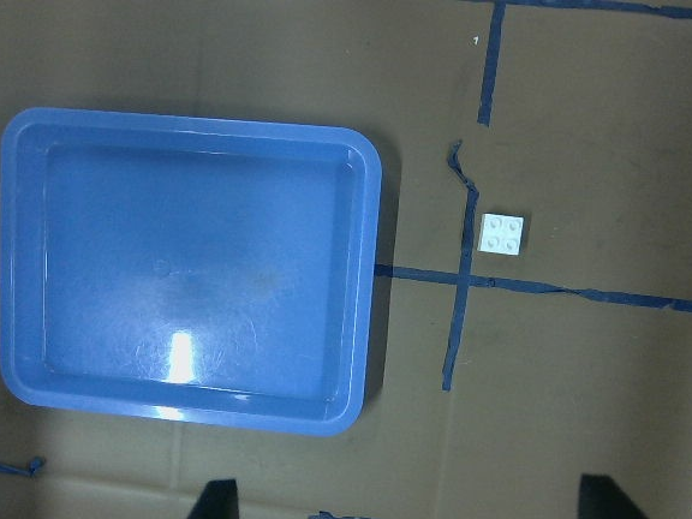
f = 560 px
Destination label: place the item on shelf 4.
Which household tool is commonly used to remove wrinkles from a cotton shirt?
A clothes iron
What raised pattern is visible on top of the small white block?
The top of the block bears four round studs arranged in a two-by-two square.
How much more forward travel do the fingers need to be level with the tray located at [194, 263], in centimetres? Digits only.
35.8
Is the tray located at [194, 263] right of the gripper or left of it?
left
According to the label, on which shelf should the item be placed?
Shelf 4
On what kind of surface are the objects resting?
A flat brown surface resembling cardboard
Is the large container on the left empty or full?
Empty
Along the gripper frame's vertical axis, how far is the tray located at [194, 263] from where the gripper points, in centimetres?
4.8 up
